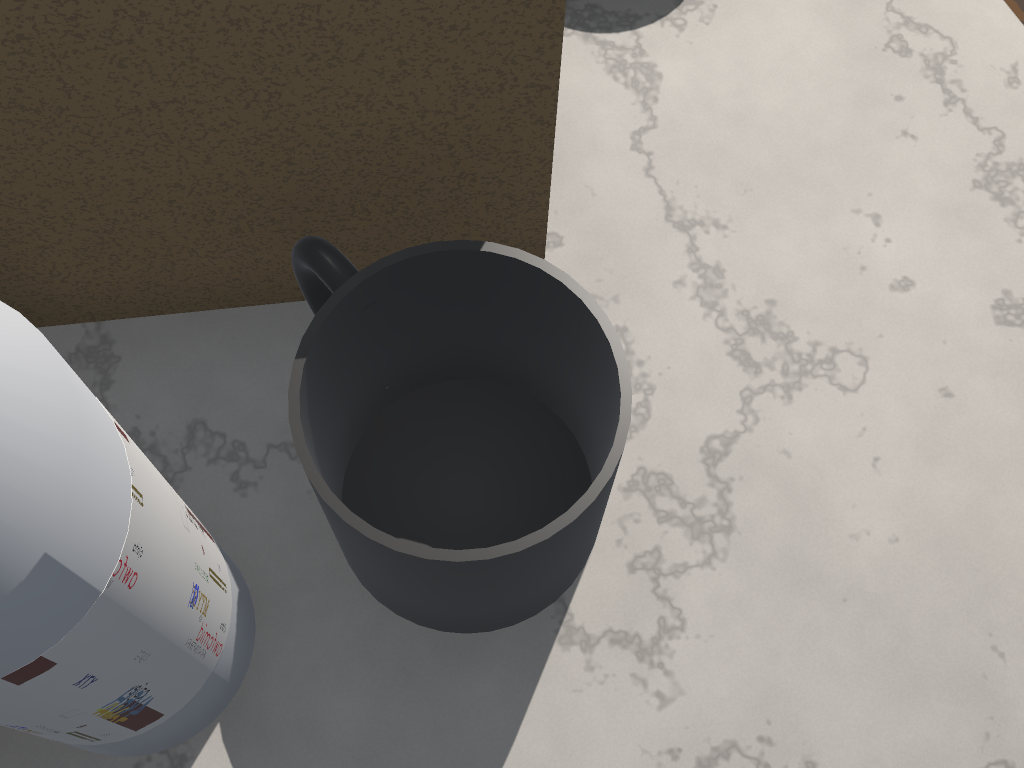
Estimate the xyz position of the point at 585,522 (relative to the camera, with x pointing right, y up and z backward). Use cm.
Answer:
(2.0, -3.7, -33.6)

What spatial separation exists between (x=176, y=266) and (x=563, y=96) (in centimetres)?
16.5

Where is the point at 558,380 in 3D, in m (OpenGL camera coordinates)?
(0.015, 0.001, -0.404)

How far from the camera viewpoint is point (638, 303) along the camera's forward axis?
1.484ft

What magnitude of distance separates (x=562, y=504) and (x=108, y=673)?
0.172 meters

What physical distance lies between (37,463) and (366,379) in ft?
0.585

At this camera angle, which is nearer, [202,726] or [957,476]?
[202,726]

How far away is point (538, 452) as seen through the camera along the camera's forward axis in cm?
42.7

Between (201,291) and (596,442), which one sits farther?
(201,291)

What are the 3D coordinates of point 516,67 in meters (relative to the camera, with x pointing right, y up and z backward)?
(0.001, 0.085, -0.335)

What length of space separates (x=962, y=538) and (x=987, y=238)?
0.117 metres

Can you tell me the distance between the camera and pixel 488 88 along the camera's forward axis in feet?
1.123

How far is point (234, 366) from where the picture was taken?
441mm

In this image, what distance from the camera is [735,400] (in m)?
0.439

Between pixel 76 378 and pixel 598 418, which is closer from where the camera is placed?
pixel 76 378

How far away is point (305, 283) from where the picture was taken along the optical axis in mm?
392

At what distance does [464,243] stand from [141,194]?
10.2cm

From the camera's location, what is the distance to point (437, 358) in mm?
415

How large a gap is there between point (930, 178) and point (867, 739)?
211mm

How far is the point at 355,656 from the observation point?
405 millimetres

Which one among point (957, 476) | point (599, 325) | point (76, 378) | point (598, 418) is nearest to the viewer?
point (76, 378)

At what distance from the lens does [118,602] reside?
0.891 ft

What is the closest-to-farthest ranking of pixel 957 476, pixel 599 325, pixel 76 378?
pixel 76 378 → pixel 599 325 → pixel 957 476
